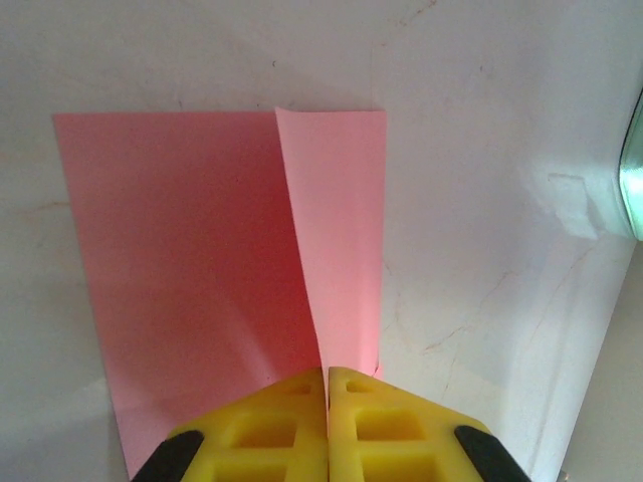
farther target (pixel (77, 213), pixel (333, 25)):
pixel (333, 25)
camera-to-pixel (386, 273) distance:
6.2 inches
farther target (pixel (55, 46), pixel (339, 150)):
pixel (339, 150)
